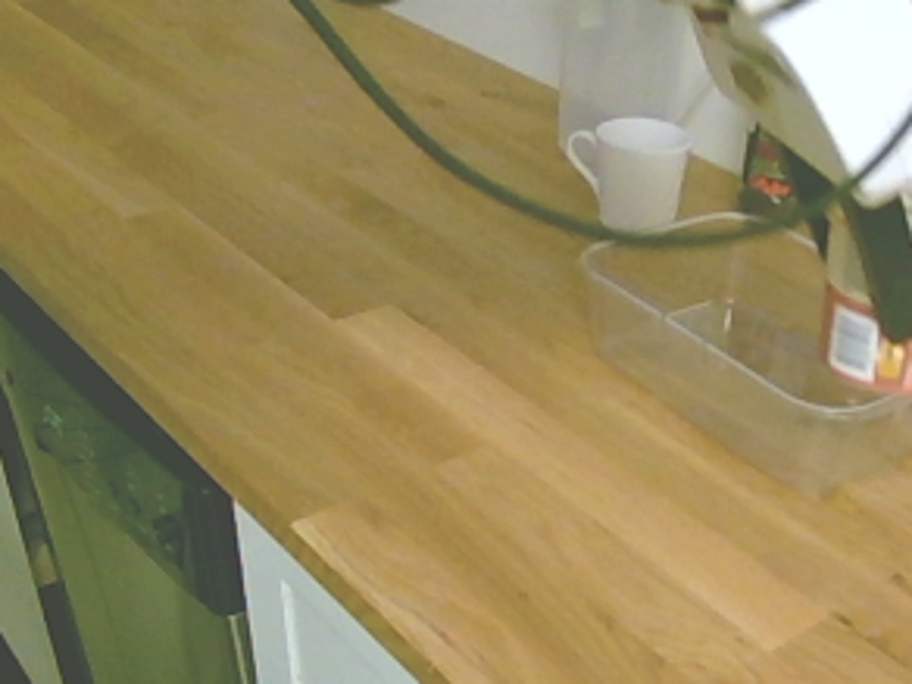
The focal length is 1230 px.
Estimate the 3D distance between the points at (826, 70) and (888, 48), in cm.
2.3
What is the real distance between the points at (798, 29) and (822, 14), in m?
0.01
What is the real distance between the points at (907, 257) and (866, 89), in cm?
11.4
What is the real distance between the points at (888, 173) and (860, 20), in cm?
5.4
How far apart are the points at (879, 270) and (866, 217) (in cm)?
2.9
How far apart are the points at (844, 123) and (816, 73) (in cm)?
2.0
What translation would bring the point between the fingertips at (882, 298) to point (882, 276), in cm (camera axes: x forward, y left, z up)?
-5.6, 1.1, -0.1
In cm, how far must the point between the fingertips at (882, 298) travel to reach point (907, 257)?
5.8
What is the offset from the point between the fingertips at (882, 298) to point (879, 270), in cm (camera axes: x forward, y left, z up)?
-5.8, 1.3, 0.2
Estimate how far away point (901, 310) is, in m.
0.56
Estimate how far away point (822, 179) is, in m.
0.59
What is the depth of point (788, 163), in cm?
58.4
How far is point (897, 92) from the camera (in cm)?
43.8
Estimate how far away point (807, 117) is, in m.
0.48
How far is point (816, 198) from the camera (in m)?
0.59
